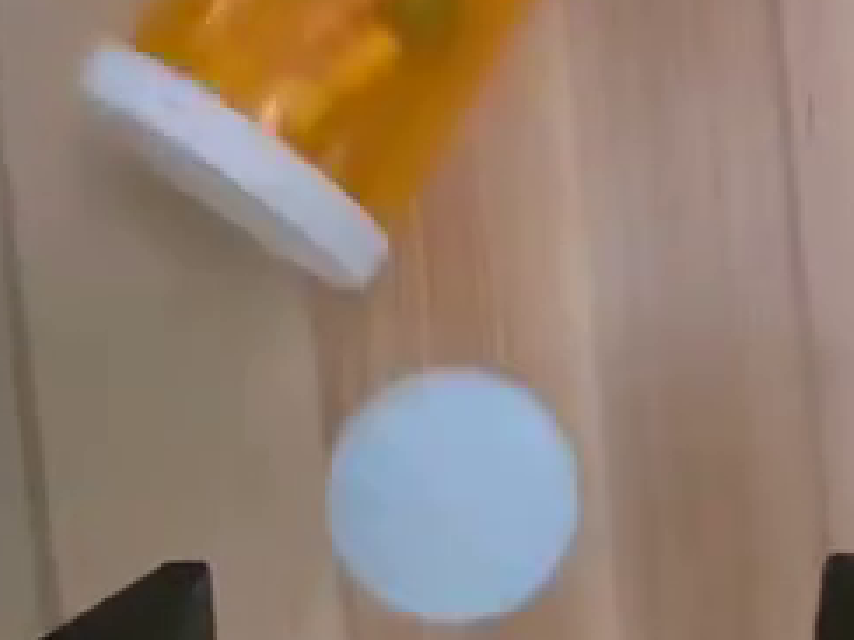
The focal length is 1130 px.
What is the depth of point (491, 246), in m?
0.175
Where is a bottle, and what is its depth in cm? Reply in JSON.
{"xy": [292, 82], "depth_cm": 13.6}
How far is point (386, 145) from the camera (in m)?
0.143
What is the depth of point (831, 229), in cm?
17.6
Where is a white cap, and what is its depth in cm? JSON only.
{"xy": [204, 145], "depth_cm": 12.9}
